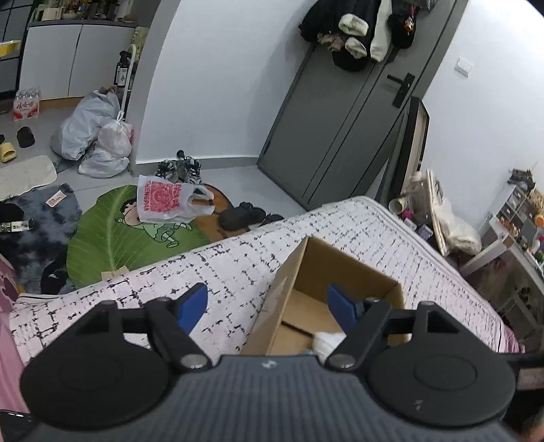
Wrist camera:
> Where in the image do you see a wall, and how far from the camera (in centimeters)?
x=217, y=85, 115 centimeters
